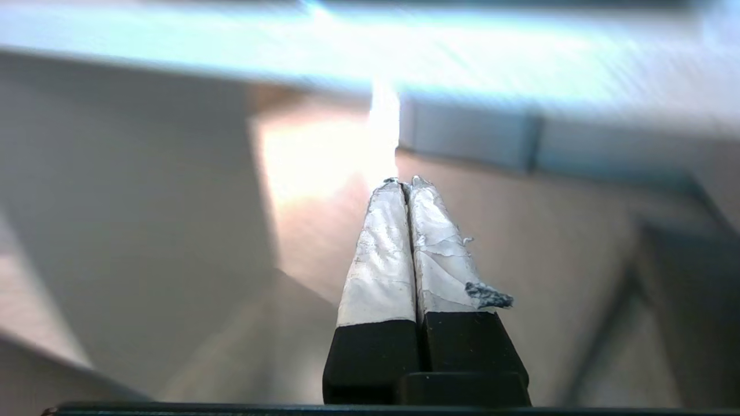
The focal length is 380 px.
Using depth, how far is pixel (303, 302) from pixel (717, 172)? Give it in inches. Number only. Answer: 71.4
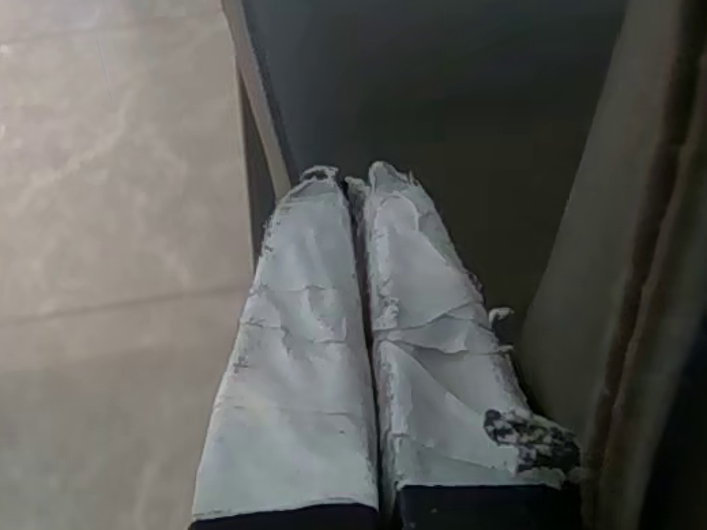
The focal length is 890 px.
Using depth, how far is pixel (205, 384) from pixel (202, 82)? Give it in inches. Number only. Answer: 20.1
